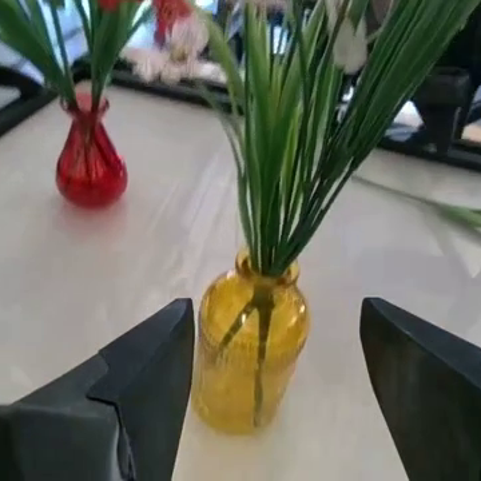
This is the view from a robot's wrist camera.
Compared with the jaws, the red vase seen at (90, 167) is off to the left.
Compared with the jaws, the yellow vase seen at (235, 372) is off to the left.
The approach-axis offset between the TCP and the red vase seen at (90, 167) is 31.7 centimeters.
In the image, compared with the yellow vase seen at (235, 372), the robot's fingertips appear higher.
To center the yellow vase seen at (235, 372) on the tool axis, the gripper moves 1.2 centimeters to the left and 9.4 centimeters down.
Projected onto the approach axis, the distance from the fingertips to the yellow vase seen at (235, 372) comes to 10.6 centimeters.
